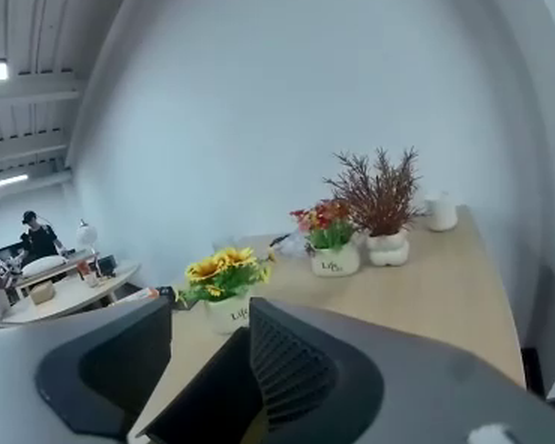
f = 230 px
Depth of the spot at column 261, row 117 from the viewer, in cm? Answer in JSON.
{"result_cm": 96.4}
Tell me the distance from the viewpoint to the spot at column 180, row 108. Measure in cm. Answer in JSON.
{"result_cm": 118.0}
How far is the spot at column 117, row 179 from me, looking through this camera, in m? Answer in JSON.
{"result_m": 1.951}
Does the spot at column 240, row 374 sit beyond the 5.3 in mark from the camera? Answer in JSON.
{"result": true}
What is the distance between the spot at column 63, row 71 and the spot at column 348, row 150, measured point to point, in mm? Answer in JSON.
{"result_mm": 3086}
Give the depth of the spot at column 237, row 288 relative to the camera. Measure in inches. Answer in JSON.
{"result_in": 18.6}
